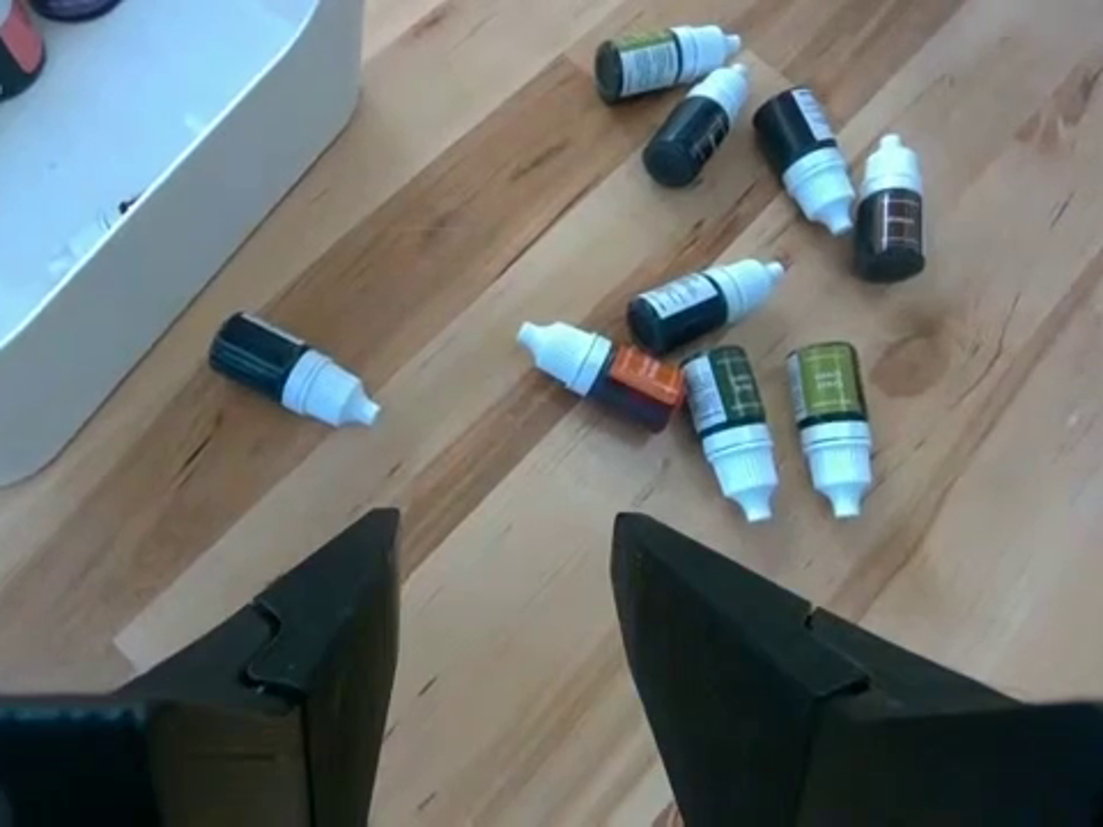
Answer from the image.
**Question:** If the image were flipped so that left becomes right, which side of the dark food coloring bottle at (265,357) would the white cap at (571,352) be on, right or left?
**Answer:** left

**Question:** If you tore the picture into two strips with a vertical tear separating the white cap at (571,352) from the dark food coloring bottle at (265,357), which strip would the dark food coloring bottle at (265,357) be on, the left or right strip?
**Answer:** left

